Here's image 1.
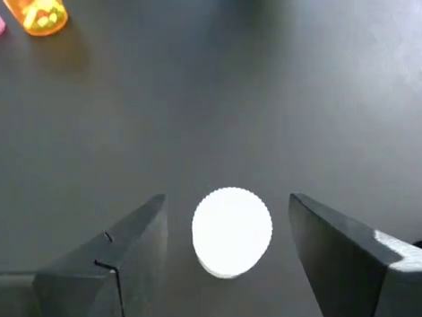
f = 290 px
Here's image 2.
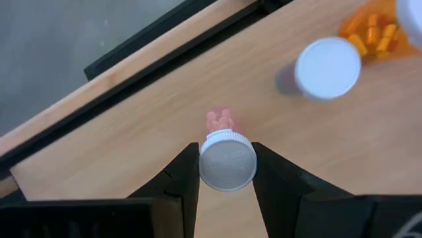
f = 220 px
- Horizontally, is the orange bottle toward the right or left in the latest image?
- Right.
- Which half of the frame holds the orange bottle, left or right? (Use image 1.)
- Left.
